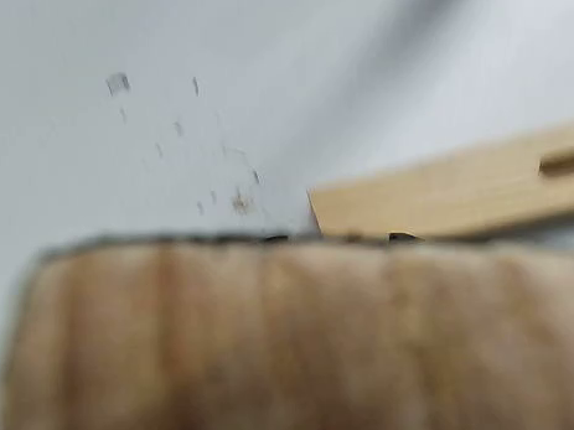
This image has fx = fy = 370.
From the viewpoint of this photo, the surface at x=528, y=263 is 2.5 inches away.
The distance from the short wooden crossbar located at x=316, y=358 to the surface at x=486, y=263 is 1.4 inches.
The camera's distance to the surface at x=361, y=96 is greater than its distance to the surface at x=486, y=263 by 5.0 inches.
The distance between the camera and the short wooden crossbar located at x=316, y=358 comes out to 2.2 inches.
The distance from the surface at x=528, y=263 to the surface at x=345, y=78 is 6.2 inches.
